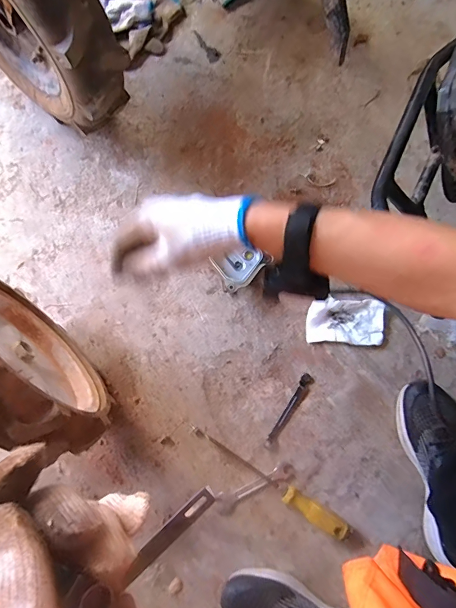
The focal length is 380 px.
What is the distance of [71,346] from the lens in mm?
680

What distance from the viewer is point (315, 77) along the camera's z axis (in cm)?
93.0

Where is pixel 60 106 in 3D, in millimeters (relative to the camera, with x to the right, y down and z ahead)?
(-330, -388, 745)

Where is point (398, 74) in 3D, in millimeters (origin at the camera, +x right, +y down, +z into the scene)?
(421, -567, 936)

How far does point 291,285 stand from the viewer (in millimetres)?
402

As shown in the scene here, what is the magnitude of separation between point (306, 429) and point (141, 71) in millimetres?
866

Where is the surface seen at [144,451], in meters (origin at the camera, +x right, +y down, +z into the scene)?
(-0.147, 0.260, 0.668)

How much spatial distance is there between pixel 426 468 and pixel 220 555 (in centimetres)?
36.7

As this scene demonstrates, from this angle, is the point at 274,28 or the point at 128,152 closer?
the point at 128,152

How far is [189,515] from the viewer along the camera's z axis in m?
0.483

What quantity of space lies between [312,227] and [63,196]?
627 mm

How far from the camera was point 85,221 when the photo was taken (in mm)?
783

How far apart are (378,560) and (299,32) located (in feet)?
3.644

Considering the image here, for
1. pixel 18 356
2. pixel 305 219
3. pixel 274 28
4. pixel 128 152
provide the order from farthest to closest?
pixel 274 28, pixel 128 152, pixel 18 356, pixel 305 219

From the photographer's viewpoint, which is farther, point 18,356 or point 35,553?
point 18,356

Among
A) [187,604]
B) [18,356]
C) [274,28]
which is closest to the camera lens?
[18,356]

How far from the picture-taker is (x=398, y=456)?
0.672 m

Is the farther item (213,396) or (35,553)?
(213,396)

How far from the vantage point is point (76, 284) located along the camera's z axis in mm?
745

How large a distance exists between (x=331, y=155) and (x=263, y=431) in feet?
2.056

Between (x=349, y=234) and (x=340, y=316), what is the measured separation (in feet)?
1.329

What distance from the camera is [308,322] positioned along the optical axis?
0.734 metres

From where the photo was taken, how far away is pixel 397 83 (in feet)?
3.054
